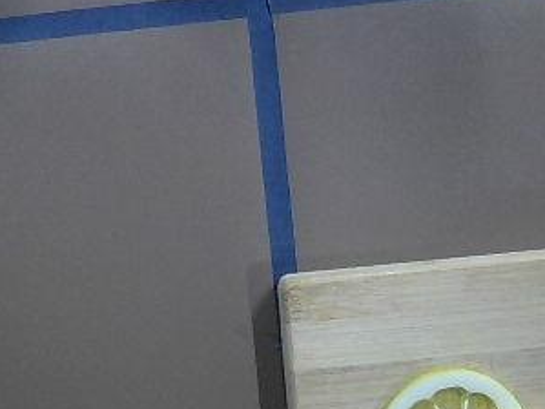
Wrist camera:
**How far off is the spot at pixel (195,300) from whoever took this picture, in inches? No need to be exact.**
I'd estimate 13 in.

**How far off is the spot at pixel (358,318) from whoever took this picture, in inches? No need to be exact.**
I'd estimate 13 in.

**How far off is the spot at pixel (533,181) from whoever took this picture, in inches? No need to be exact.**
I'd estimate 14 in.

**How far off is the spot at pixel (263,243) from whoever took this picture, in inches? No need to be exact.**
I'd estimate 13 in.

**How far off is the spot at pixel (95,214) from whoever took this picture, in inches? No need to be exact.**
I'd estimate 13 in.

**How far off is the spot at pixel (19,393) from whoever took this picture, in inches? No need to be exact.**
I'd estimate 13 in.

